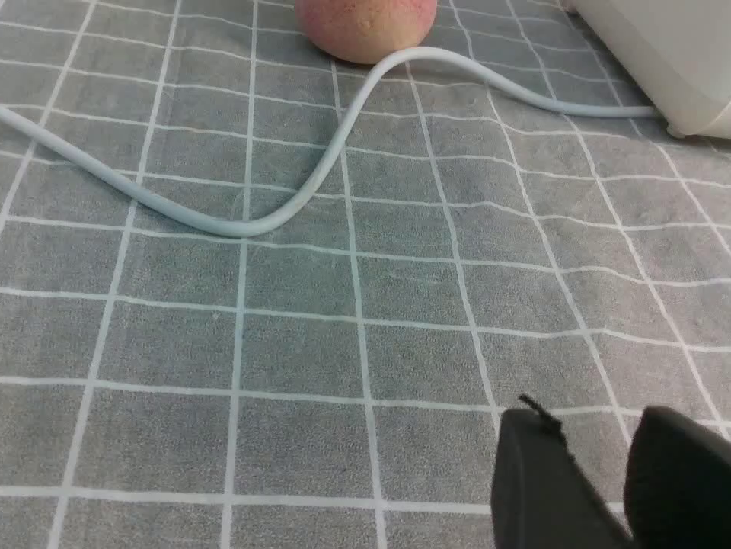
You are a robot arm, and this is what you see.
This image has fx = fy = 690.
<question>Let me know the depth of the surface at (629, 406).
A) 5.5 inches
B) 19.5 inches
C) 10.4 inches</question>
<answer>C</answer>
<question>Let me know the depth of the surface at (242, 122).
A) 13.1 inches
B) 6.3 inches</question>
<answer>A</answer>
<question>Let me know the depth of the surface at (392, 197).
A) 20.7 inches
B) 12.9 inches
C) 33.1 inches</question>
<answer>B</answer>
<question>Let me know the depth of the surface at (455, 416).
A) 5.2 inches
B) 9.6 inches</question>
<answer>B</answer>
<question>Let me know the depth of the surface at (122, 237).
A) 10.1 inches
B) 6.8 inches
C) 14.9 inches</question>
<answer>A</answer>
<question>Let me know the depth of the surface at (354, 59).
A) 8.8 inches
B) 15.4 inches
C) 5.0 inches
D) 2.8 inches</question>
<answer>B</answer>
